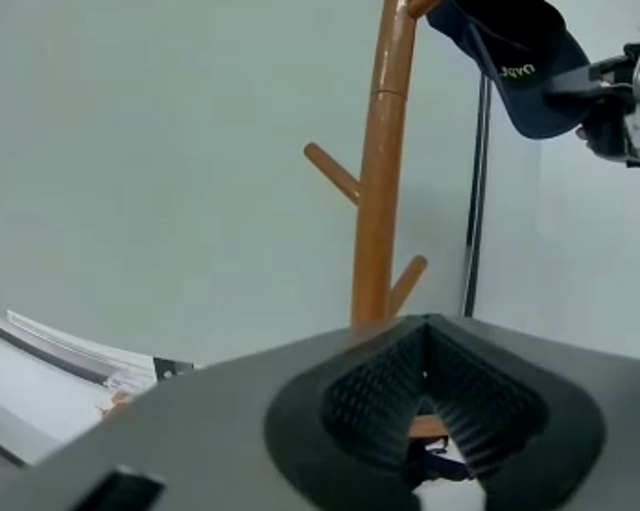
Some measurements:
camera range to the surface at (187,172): 71.0 centimetres.
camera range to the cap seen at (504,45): 23.3 centimetres.
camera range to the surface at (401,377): 9.6 centimetres.
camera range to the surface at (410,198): 69.9 centimetres.
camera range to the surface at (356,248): 22.0 centimetres.
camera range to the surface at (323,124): 66.0 centimetres.
